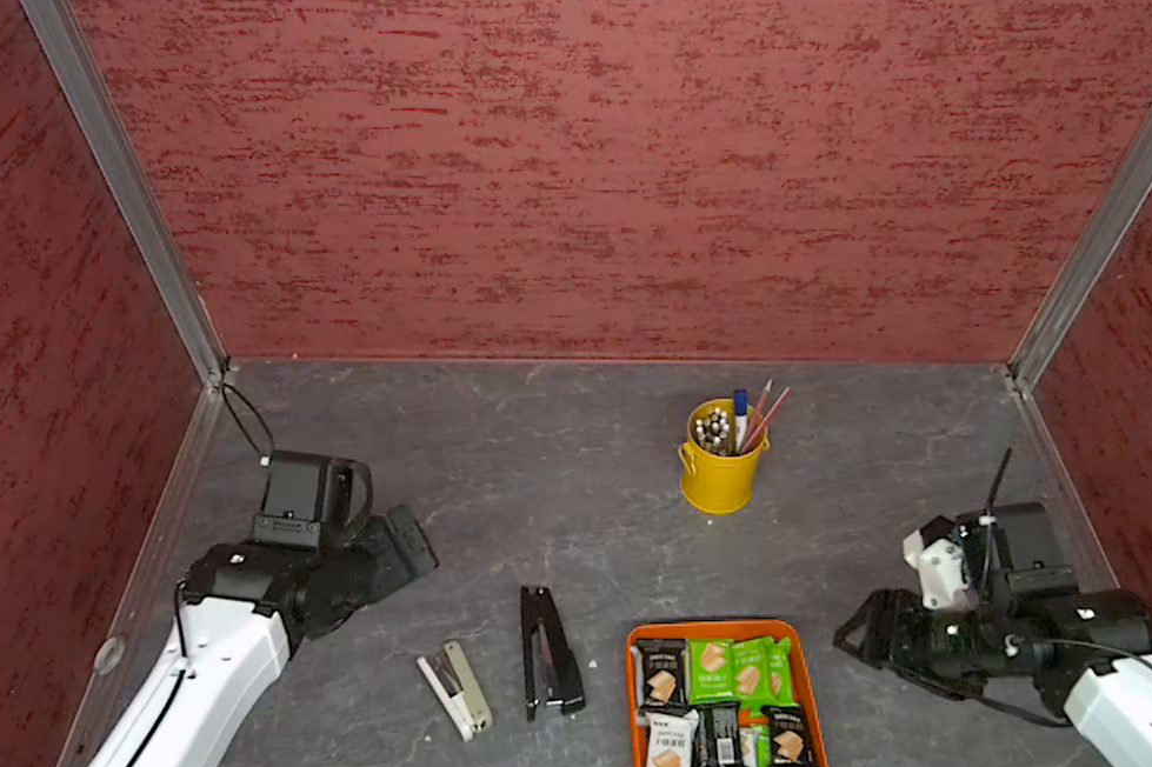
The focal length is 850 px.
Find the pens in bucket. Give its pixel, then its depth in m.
(738, 427), 1.040 m
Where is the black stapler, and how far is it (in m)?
(552, 680), 0.908 m
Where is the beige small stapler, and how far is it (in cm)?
(463, 700), 88.9 cm
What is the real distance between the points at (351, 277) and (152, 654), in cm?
53.4
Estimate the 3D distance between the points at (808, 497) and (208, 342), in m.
0.862
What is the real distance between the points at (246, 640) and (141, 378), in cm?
68.8
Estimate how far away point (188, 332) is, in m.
1.195
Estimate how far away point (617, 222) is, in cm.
108.6
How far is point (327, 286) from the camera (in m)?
1.168
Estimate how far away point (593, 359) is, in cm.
128.4
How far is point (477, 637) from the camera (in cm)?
96.3
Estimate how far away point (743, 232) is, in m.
1.101
